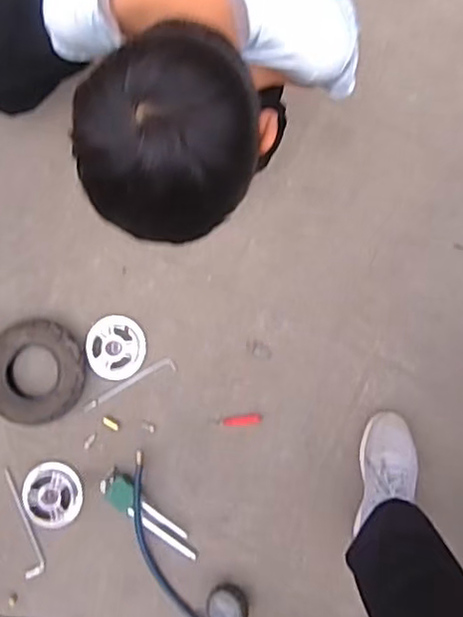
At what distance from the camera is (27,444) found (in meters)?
1.184

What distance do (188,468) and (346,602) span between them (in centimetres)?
35.3

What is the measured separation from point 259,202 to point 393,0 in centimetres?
47.9

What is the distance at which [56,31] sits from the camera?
0.691m

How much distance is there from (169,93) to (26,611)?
3.482 feet

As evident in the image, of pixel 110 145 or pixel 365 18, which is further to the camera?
pixel 365 18

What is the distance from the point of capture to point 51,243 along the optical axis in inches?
47.04

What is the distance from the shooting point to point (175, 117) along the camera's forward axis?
479 mm

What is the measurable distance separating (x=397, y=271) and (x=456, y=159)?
23.5 centimetres

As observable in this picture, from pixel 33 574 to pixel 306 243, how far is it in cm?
78.3

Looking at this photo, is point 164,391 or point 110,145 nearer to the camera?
point 110,145

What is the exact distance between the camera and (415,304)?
1122mm

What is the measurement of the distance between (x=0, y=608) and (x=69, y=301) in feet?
1.849

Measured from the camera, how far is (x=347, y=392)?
1128 millimetres

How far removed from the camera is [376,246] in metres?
1.111

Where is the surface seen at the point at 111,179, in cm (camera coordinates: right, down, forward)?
(-10.2, -11.0, 51.4)

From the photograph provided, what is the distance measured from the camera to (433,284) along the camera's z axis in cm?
112.2

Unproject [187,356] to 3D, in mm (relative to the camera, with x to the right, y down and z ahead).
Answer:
(-80, 85, 1157)

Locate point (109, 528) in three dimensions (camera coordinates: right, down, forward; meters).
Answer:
(-0.219, 0.390, 1.168)

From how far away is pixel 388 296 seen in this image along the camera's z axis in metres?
1.119

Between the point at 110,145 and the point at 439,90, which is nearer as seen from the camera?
the point at 110,145
